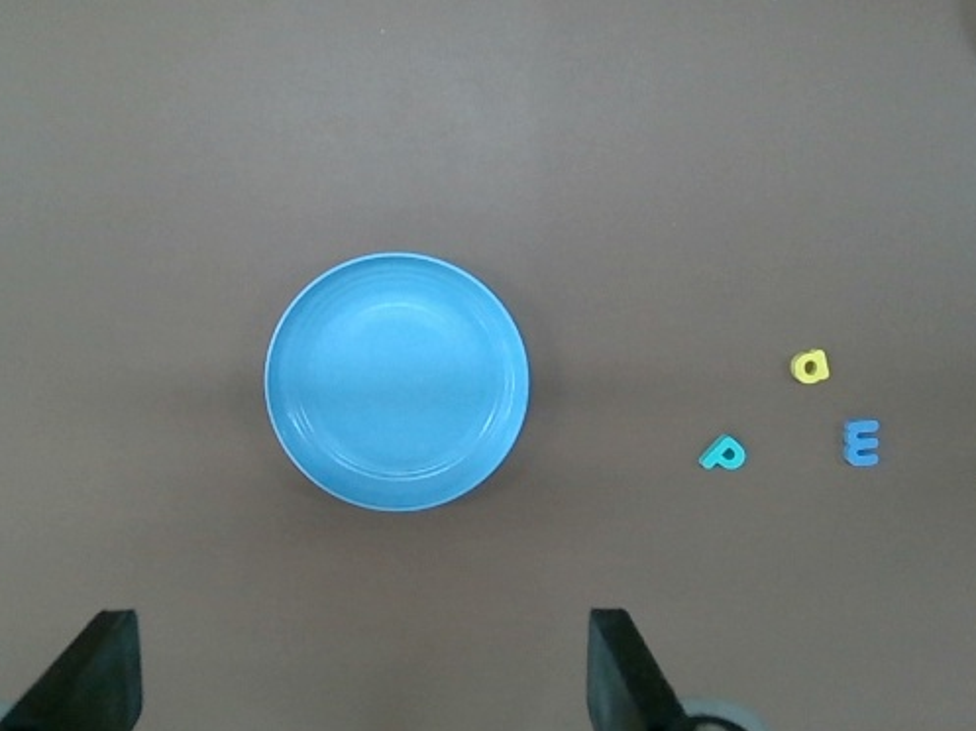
my fingertips and the blue plate at pixel [395, 382]: how far apart?
=> 16.7 inches
